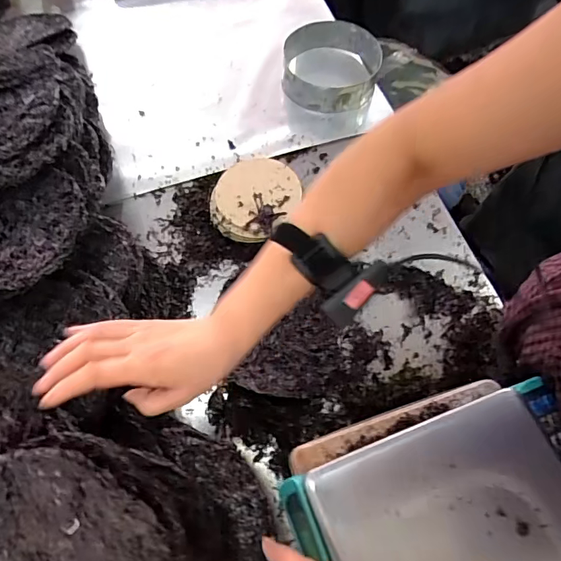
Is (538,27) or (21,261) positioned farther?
(21,261)

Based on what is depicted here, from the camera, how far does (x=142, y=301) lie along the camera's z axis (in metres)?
0.61

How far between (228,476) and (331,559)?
0.451 feet

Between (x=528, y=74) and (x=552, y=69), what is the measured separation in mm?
13

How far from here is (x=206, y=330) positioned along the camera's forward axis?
38.4 centimetres

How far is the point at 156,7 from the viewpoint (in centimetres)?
101.4

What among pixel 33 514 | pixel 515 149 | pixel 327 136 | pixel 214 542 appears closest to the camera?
pixel 515 149

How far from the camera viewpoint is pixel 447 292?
695 millimetres

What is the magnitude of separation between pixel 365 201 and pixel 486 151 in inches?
3.63

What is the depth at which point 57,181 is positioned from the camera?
0.53 metres

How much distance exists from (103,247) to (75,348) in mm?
232

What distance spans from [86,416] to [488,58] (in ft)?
1.50

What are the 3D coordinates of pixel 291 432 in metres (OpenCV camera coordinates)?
(0.013, 0.200, 0.604)

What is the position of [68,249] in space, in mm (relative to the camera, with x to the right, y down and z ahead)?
(-229, -33, 477)

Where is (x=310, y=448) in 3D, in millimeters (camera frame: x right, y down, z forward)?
(34, 196, 538)

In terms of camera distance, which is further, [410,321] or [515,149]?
[410,321]

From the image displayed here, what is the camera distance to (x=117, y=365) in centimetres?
35.5

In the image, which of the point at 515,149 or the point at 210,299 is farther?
the point at 210,299

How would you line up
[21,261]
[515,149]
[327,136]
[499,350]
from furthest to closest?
[327,136], [499,350], [21,261], [515,149]

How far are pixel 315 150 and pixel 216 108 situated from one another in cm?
21.4

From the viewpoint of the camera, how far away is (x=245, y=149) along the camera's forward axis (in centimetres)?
79.7

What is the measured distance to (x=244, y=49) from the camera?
0.95 m

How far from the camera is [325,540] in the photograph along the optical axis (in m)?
0.41
